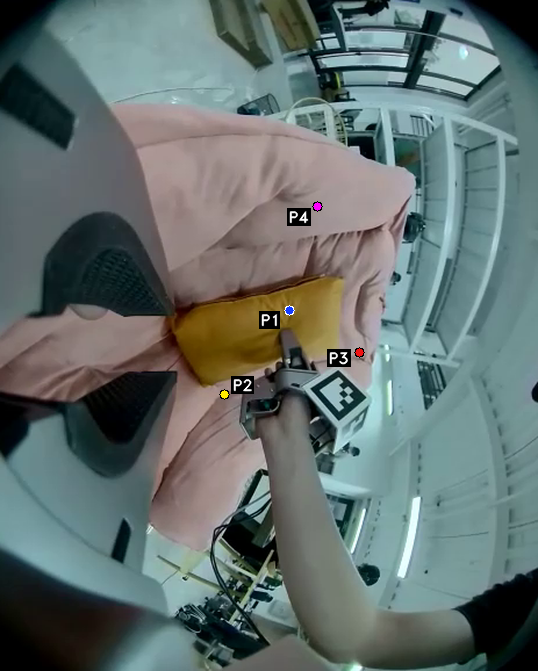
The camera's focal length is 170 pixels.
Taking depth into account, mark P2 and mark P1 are 308 mm apart.
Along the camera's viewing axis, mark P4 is 224 mm out.
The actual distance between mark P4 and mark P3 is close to 416 mm.
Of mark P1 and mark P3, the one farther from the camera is mark P3.
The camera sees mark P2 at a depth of 471 mm.
